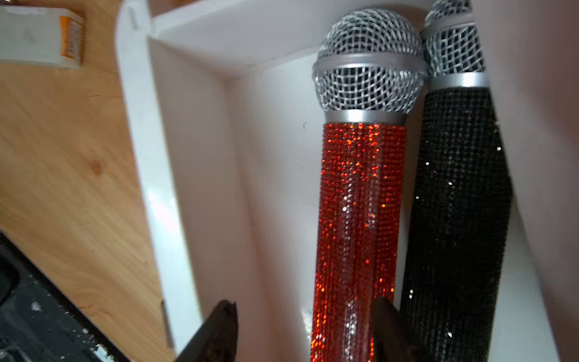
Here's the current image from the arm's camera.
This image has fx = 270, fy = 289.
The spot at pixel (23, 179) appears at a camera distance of 0.291 m.
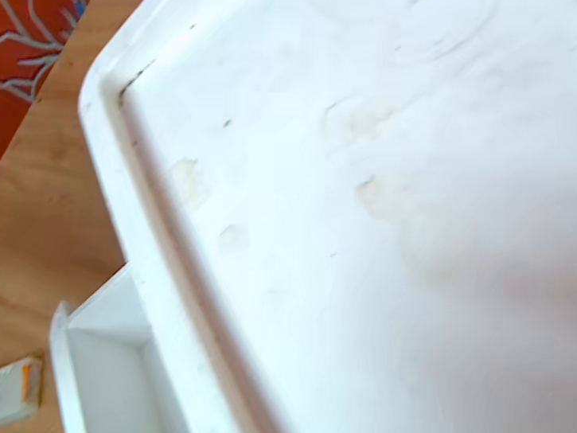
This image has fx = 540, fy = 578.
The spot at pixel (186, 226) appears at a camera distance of 0.213 m.
